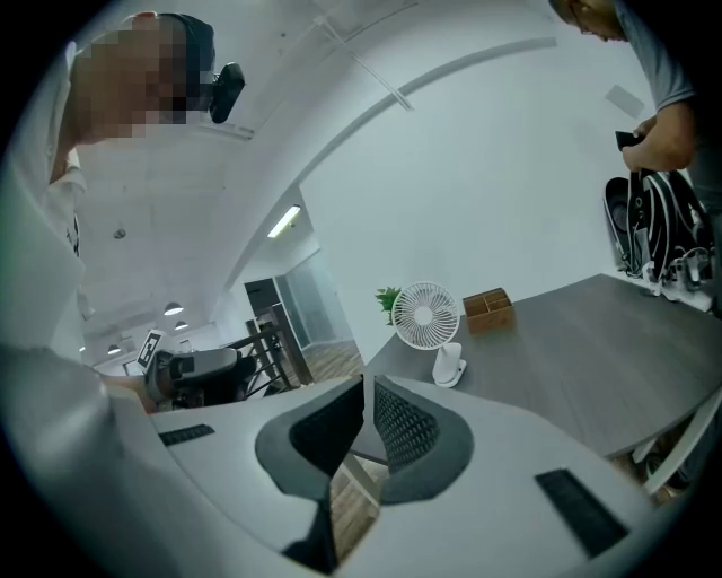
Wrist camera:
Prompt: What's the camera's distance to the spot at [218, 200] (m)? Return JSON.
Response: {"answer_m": 2.37}

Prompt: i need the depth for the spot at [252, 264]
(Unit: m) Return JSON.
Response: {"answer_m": 4.07}

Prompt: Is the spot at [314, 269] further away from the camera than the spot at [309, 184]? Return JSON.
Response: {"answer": true}

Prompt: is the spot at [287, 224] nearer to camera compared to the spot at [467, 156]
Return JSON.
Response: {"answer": false}

